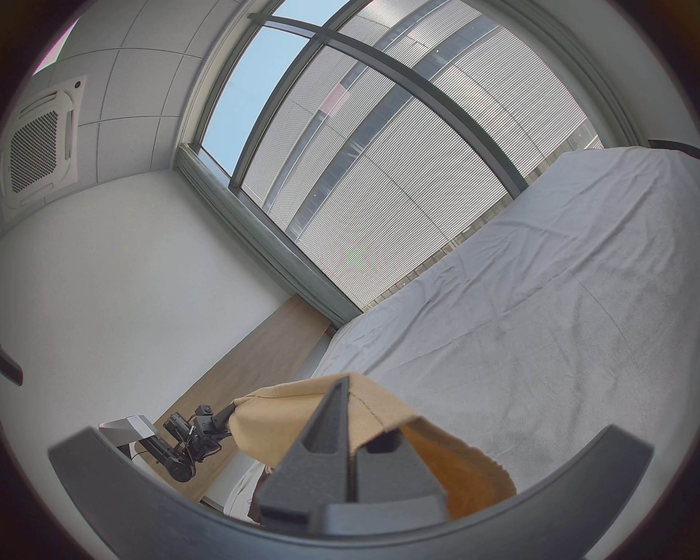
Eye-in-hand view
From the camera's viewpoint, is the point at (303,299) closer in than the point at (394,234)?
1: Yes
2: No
2: No
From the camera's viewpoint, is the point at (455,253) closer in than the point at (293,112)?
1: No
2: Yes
2: Yes
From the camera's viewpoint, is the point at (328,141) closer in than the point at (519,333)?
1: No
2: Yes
1: No
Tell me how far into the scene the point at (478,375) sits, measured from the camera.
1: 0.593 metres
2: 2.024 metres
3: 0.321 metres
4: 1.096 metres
3: 0.321 metres
